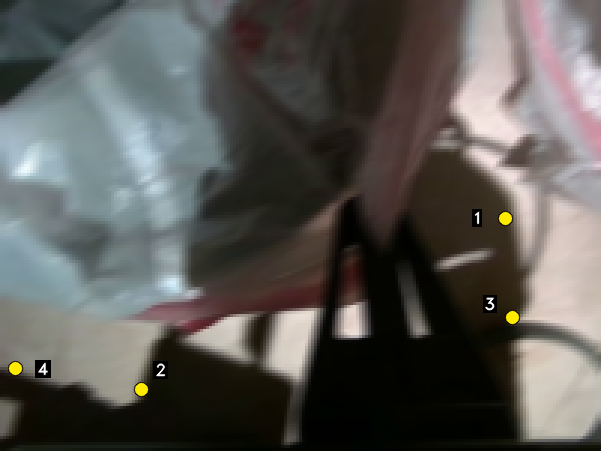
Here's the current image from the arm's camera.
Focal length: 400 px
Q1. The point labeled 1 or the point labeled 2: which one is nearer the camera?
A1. The point labeled 1.

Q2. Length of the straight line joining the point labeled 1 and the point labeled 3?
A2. They're about 4.9 inches apart.

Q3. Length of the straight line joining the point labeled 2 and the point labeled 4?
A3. 6.2 inches or so.

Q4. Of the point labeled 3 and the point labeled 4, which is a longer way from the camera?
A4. Farther: the point labeled 4

